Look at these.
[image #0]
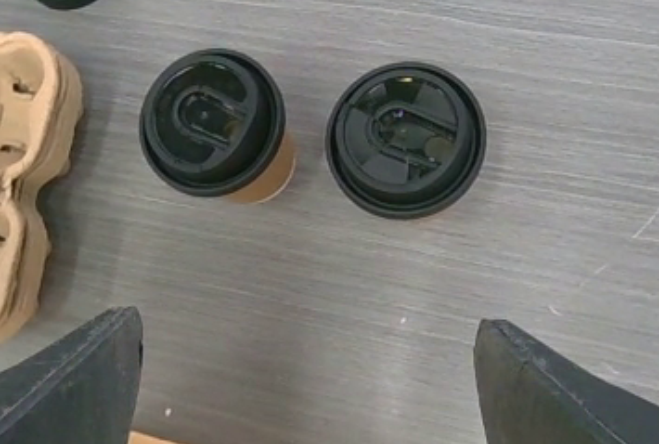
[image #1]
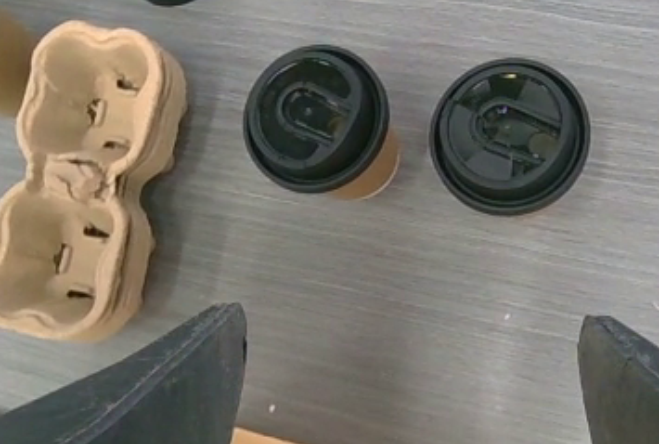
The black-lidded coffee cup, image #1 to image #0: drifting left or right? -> left
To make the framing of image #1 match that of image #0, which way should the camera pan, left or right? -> right
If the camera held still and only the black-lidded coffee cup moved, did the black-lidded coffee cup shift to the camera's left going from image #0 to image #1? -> no
